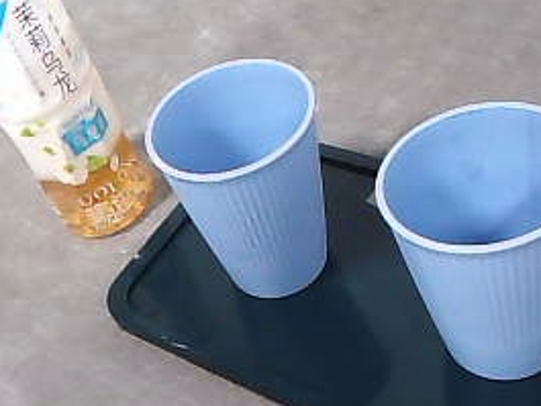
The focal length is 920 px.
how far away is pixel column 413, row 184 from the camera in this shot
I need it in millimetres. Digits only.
401
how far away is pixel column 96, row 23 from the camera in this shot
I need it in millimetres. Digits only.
727
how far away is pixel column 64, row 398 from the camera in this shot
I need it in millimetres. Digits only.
485
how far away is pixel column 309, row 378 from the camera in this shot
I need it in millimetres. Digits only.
449
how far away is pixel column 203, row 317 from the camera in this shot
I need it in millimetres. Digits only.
493
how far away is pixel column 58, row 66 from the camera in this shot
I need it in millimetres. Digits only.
471
